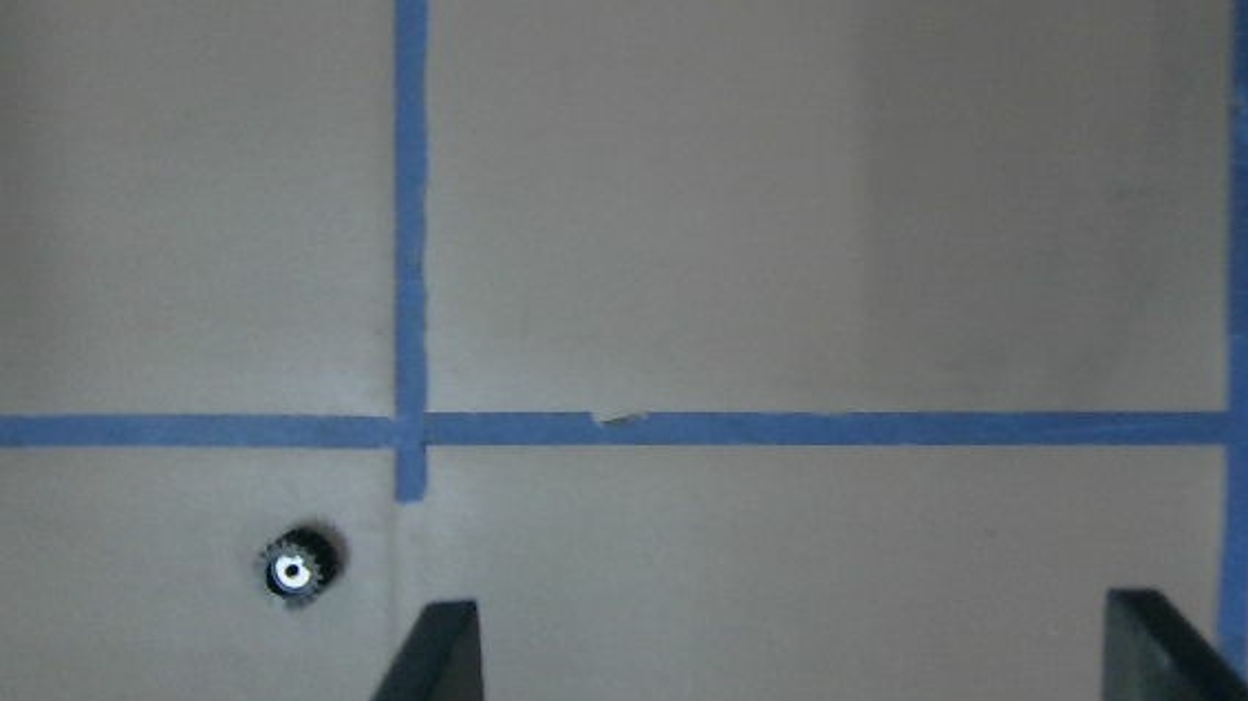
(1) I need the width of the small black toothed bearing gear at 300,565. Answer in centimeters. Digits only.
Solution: 2.3
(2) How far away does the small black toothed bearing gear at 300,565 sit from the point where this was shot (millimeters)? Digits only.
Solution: 305
